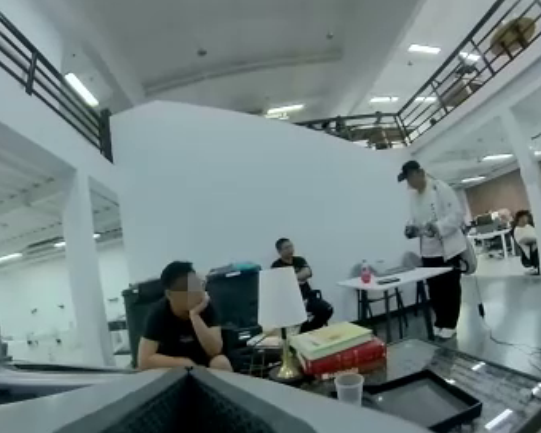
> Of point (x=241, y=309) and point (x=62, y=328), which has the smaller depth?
point (x=241, y=309)
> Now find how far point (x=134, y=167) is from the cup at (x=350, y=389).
326 cm
